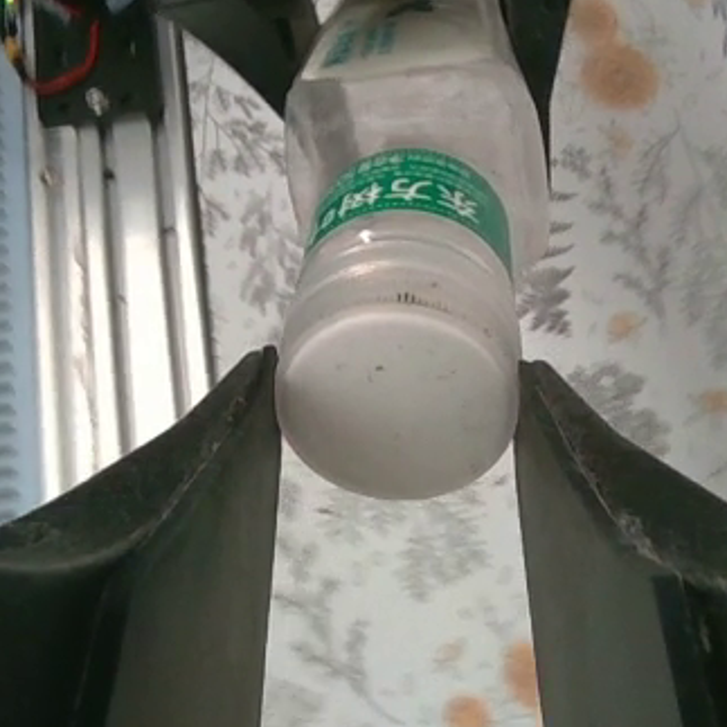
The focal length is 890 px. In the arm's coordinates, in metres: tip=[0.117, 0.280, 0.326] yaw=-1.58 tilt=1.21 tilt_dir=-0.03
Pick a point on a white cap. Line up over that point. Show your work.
White cap: pixel (392, 404)
Where the gripper would land: (403, 375)
Gap right in the image: about -0.001 m
Gap up in the image: about -0.005 m
Image right, in the arm's axes = (cos(yaw), sin(yaw)) = (cos(-1.58), sin(-1.58)) = (-0.009, -1.000)
Image up, in the arm's axes = (-sin(yaw), cos(yaw)) = (1.000, -0.009)
Move = gap right * image right + gap up * image up = -0.001 * (-0.009, -1.000) + (-0.005) * (1.000, -0.009) = (-0.005, 0.001) m
Goal = tip + move = (0.117, 0.280) + (-0.005, 0.001) = (0.112, 0.281) m
Length of the move = sqrt((-0.005)^2 + 0.001^2) = 0.005 m
Already lined up (within 0.02 m)? 0.005 < 0.02, so yes
